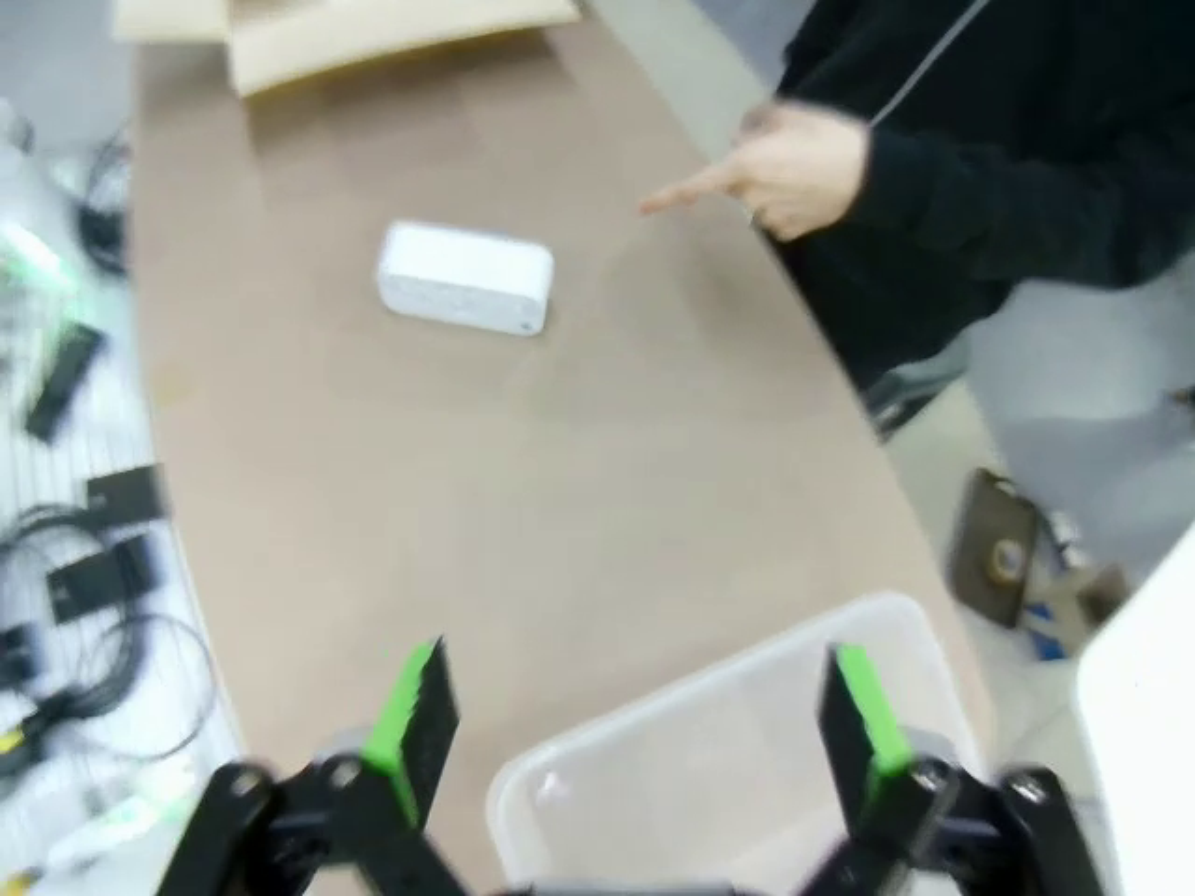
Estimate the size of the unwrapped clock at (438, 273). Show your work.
True span ≈ 13.7 cm
Edges: (377, 263), (549, 292)
Span in pixels = √((549 − 377)² + (292 − 263)²) = 174 px
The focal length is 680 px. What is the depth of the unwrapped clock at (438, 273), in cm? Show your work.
Distance from the camera = focal length × true span / span in pixels = 680 × 13.7 / 174 = 53.5 cm
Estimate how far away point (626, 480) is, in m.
0.55
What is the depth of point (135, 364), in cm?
65.2
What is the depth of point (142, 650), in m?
0.56
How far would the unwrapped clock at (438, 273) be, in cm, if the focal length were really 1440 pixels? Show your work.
Distance from the camera = focal length × true span / span in pixels = 1440 × 13.7 / 174 = 113.4 cm
